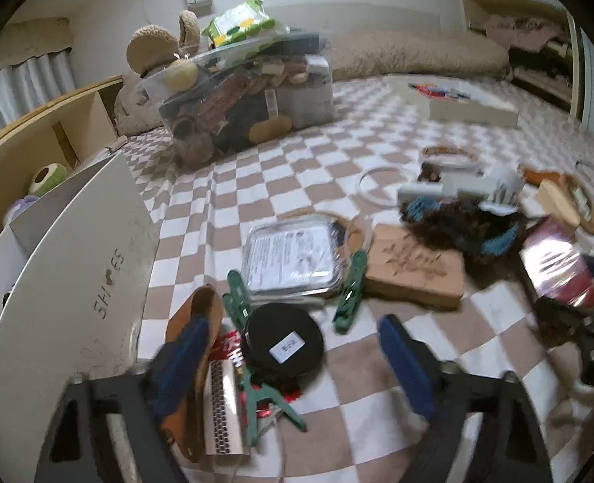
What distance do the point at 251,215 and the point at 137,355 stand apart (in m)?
0.182

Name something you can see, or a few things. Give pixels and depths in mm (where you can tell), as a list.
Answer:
- black round tin (282, 345): 126 mm
- white shoe box (76, 258)
- silver lighter (223, 405): 99 mm

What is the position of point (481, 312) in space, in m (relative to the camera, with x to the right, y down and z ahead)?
(0.131, 0.048, 0.132)

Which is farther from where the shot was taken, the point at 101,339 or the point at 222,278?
the point at 222,278

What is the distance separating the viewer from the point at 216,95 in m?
0.344

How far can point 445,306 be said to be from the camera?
0.458 feet

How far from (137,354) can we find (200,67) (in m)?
0.400

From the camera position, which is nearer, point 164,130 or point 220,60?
point 220,60

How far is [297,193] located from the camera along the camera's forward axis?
27.7 cm

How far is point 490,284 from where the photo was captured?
0.145 metres

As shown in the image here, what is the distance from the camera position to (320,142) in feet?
1.234

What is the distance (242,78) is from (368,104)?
12.30 inches

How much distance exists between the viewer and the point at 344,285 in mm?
164

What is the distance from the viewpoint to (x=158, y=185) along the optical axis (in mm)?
379

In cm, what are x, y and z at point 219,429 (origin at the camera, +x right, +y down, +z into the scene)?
(-3.8, 9.3, 9.0)

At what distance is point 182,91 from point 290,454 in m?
0.464

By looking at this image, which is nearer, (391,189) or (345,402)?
(345,402)

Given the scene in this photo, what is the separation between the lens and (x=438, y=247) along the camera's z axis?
164mm
